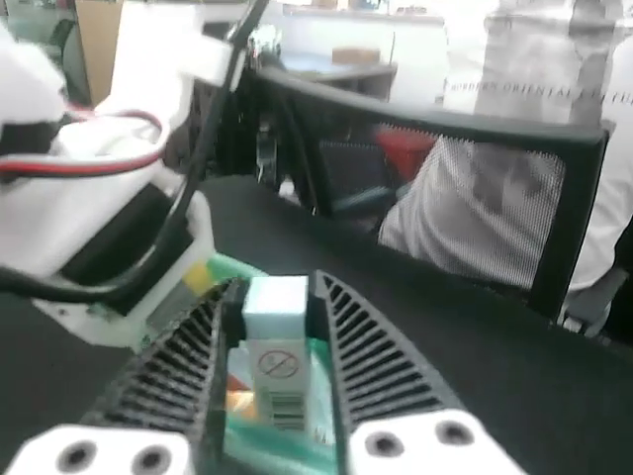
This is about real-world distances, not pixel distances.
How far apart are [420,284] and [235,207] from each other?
274mm

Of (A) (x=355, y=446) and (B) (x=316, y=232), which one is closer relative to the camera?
(A) (x=355, y=446)

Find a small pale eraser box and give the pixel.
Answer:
(275,332)

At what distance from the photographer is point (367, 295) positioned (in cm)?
44.0

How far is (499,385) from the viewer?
13.60 inches

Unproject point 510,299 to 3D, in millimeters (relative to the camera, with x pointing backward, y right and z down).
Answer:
(-437, 194, 66)

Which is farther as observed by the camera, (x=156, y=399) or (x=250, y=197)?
(x=250, y=197)

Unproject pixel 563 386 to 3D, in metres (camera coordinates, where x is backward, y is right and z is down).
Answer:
(-0.345, 0.193, 0.119)

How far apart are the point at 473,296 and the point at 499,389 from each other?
0.379ft

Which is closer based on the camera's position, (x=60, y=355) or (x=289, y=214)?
(x=60, y=355)

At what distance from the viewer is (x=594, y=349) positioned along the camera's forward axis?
37.8 cm

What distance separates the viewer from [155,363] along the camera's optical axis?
9.5 cm

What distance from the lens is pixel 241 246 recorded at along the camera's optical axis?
1.699ft

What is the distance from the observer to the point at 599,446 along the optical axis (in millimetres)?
300

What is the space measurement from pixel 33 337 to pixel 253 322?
0.35m

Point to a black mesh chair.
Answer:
(465,208)

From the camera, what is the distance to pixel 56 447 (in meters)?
0.07

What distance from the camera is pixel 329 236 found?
1.770 ft

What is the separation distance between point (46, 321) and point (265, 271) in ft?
0.67
